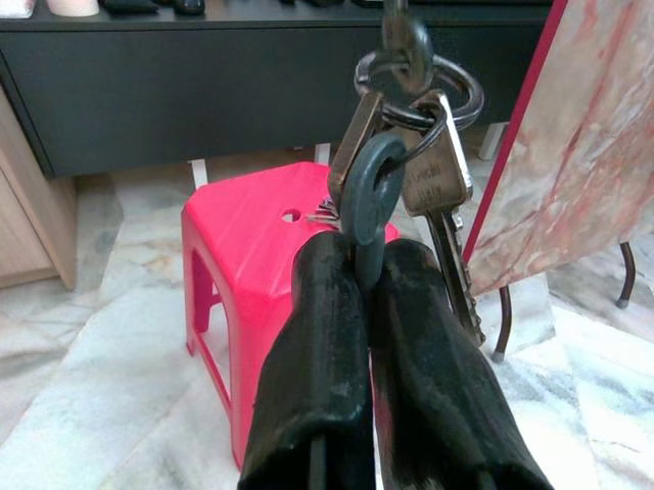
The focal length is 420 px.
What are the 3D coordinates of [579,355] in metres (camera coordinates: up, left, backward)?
(-0.276, -0.632, -1.029)

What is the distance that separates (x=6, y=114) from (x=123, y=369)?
1.891 ft

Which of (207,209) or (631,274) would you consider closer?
(207,209)

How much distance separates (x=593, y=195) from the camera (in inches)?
30.32

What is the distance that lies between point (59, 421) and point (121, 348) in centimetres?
17.6

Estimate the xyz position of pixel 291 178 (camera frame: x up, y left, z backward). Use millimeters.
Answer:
(112, 61, -685)

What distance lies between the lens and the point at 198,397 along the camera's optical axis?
0.859m

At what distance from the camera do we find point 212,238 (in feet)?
1.861

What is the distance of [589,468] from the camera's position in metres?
0.829

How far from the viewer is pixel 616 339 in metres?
1.078

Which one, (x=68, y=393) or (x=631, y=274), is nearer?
(x=68, y=393)

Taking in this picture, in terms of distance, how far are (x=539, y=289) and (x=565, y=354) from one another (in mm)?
214

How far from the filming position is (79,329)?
0.954 meters

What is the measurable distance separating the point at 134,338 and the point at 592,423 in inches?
41.05

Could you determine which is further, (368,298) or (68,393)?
(68,393)

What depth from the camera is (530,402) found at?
0.922m

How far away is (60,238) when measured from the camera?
1007mm
